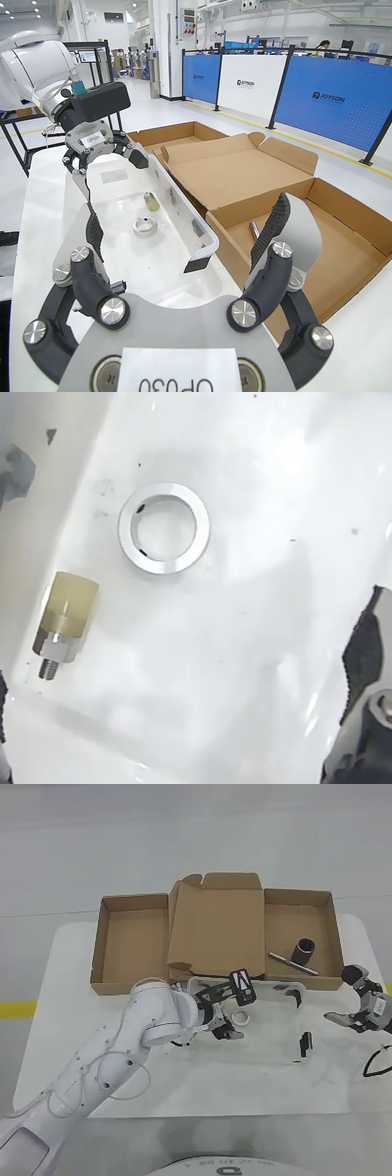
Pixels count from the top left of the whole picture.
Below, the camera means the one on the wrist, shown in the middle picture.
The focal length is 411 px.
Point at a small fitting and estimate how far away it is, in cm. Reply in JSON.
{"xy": [66, 614], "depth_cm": 21.9}
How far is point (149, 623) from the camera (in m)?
0.230
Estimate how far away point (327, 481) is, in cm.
21.9
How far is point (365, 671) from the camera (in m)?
0.099
